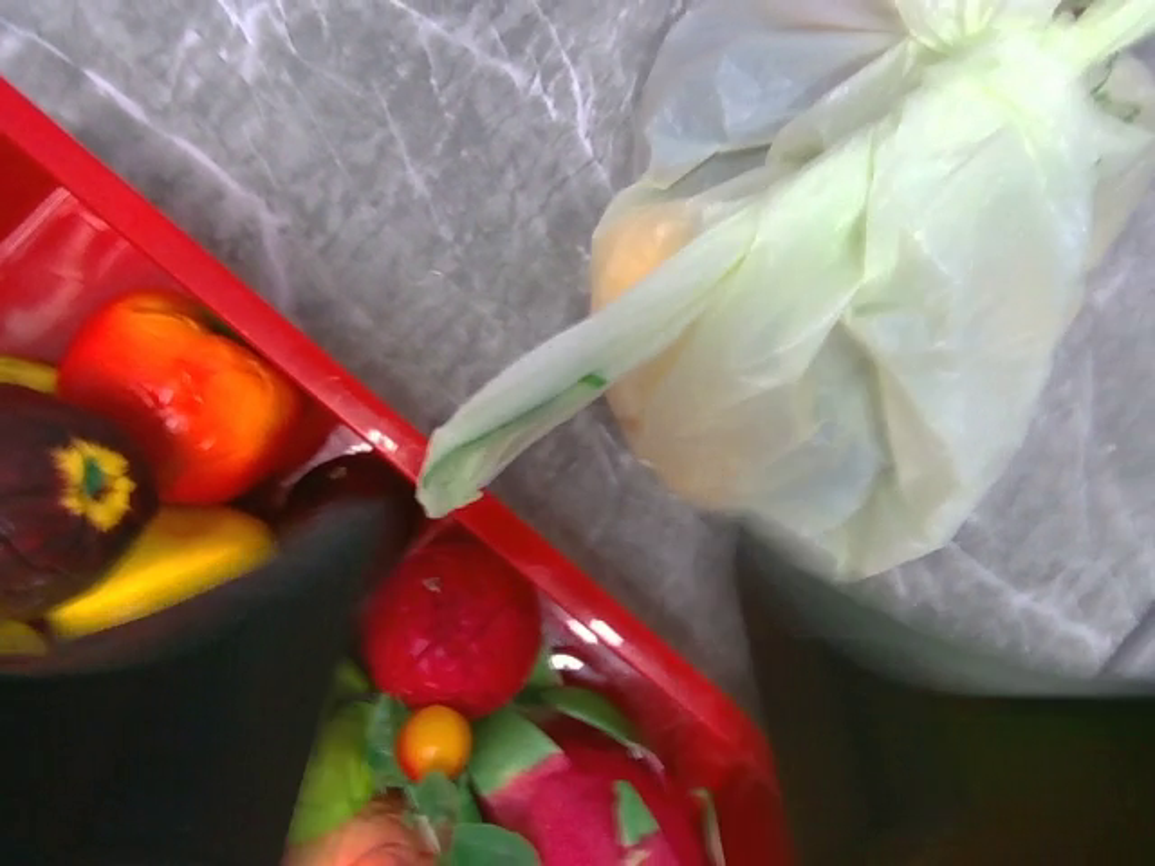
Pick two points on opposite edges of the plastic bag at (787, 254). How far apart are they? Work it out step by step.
Real size: about 18.3 cm
Endpoints: (646, 171), (1035, 400)
Apparent size = sqrt((1035 - 646)^2 + (400 - 171)^2) = 451 px
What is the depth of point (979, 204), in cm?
19.0
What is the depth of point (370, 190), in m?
0.310
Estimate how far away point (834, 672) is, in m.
0.071
